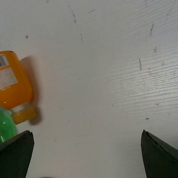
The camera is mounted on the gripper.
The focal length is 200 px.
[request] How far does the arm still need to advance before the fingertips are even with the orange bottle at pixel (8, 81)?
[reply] That'd be 159 millimetres.
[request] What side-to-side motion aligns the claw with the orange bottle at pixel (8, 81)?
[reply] 133 millimetres to the left, approximately.
